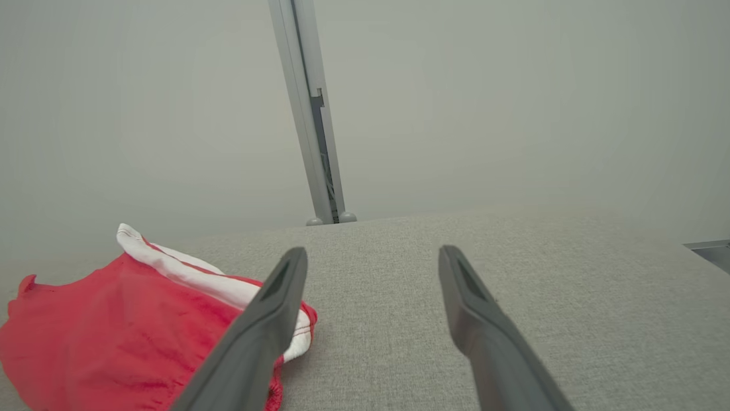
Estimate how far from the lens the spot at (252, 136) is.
65.2 centimeters, roughly.
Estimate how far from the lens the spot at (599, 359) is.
19.3 centimeters, roughly.
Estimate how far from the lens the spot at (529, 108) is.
63.2 centimeters, roughly.
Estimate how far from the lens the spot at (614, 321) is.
22.0 centimeters, roughly.
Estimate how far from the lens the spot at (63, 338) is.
19.3 centimeters, roughly.
